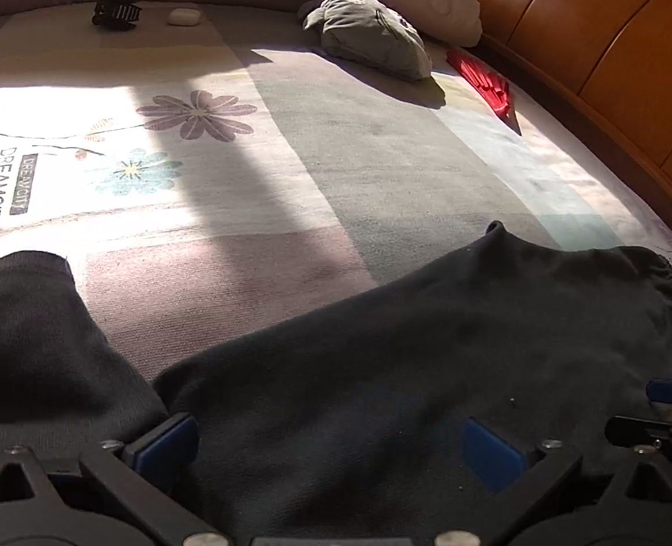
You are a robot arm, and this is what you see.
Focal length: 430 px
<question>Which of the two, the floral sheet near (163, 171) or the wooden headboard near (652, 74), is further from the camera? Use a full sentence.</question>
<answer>Of the floral sheet near (163, 171) and the wooden headboard near (652, 74), the one with the larger depth is the wooden headboard.</answer>
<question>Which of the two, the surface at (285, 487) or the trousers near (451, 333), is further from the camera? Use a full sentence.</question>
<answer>Of the surface at (285, 487) and the trousers near (451, 333), the one with the larger depth is the trousers near (451, 333).</answer>
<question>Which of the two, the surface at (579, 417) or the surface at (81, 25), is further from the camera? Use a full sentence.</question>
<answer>Of the surface at (579, 417) and the surface at (81, 25), the one with the larger depth is the surface at (81, 25).</answer>
